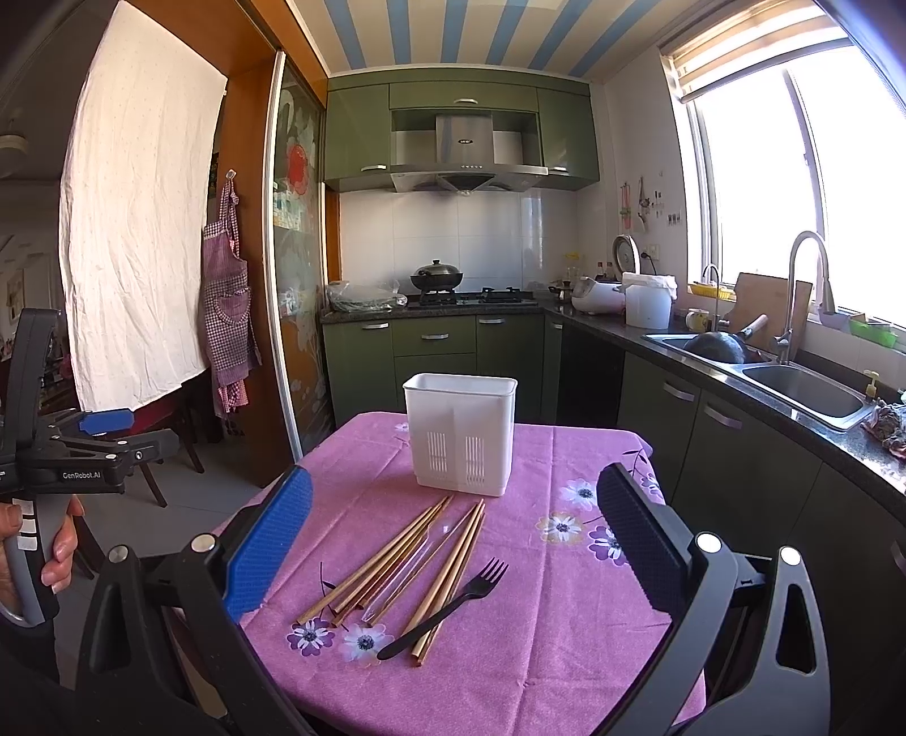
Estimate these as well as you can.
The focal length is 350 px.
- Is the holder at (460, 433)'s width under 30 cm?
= yep
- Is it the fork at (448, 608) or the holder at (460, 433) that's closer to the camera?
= fork
